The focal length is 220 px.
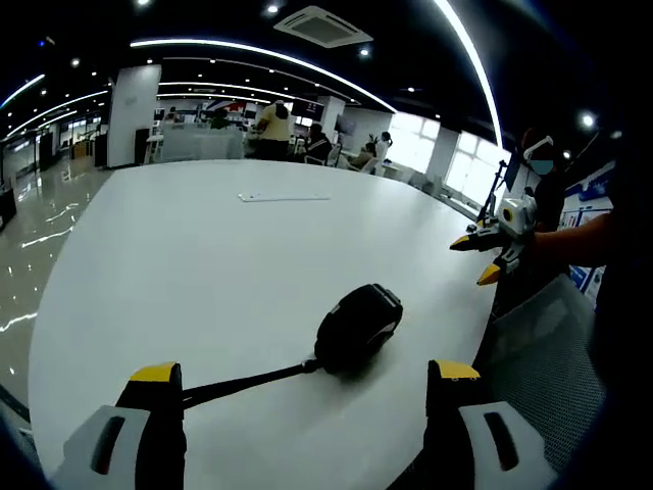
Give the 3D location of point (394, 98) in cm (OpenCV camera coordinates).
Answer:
(212.6, -430.9, 436.3)

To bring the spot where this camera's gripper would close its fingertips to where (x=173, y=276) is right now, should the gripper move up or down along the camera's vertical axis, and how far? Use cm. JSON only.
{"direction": "up", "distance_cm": 3.4}

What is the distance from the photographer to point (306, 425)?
0.151 metres

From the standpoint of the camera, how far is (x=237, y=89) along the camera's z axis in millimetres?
5082

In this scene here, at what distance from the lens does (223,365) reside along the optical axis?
0.594 ft

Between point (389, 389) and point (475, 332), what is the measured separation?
0.739ft

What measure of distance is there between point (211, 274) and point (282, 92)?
25.315ft

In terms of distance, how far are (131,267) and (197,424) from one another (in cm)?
24.9

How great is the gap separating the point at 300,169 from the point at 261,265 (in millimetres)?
782

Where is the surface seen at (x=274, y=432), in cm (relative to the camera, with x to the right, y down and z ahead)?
(-3.5, 14.9, 13.9)

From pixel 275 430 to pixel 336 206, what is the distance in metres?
0.575

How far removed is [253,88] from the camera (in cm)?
506.3

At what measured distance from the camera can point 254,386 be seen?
0.173 m

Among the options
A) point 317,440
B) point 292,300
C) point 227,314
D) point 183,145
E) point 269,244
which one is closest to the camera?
point 317,440

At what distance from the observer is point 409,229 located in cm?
62.3

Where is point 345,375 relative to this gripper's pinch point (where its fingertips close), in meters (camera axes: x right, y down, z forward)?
(0.028, 0.064, 0.088)

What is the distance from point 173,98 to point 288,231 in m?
7.599

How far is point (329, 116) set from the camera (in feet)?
19.185

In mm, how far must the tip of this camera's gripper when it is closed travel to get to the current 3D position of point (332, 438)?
105

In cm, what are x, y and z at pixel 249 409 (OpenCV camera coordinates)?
(-5.8, 13.4, 15.2)

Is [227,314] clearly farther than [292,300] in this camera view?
No

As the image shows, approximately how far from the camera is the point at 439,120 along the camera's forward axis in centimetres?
438.7

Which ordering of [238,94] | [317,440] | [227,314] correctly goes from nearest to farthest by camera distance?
1. [317,440]
2. [227,314]
3. [238,94]

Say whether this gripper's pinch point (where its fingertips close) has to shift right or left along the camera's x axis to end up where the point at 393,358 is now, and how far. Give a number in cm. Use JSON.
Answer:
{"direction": "right", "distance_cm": 9.0}

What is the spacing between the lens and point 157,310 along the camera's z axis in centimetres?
20.5

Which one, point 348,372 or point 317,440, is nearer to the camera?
point 317,440

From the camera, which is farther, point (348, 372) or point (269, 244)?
point (269, 244)
